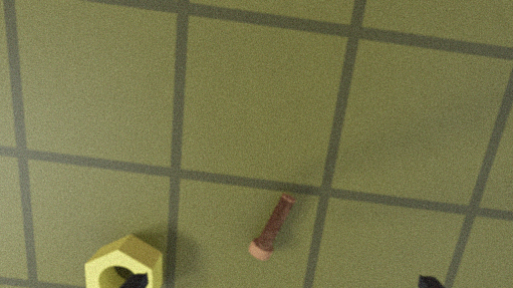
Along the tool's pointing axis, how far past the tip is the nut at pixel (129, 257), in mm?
Looks like 26 mm.

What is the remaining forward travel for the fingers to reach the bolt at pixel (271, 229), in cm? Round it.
Looks like 3 cm.

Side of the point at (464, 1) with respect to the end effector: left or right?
Right, that's it.

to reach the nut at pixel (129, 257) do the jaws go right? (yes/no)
no

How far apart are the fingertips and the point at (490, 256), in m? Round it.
That's about 0.10 m.

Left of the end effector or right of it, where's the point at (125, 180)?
My answer: left.

